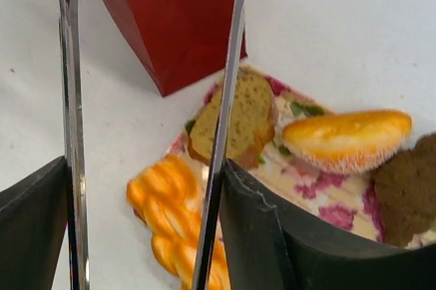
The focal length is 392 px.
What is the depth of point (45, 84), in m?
0.503
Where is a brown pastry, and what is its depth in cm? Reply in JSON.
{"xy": [420, 179], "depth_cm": 34.0}
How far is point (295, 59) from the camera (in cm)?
45.4
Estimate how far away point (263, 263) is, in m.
0.085
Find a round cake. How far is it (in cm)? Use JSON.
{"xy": [345, 139], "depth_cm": 35.5}
